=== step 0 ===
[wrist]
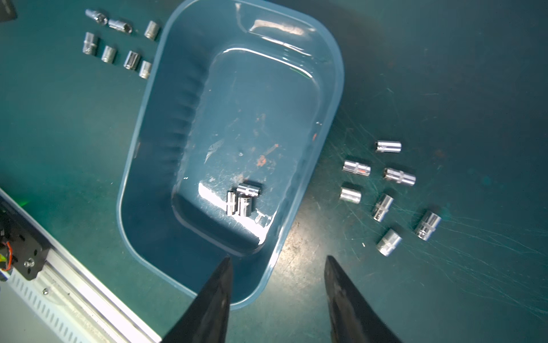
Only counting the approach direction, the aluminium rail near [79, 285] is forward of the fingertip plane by 12.6 cm.
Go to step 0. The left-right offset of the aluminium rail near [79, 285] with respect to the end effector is 30.7 cm left.
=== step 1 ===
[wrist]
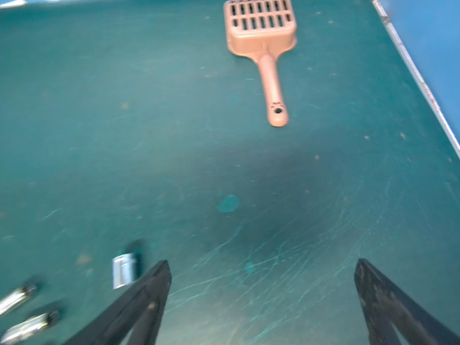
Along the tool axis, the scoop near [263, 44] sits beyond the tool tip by 21.5 cm.
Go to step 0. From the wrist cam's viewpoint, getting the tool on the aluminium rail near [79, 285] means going down.
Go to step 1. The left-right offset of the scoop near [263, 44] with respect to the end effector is 0.5 cm right.
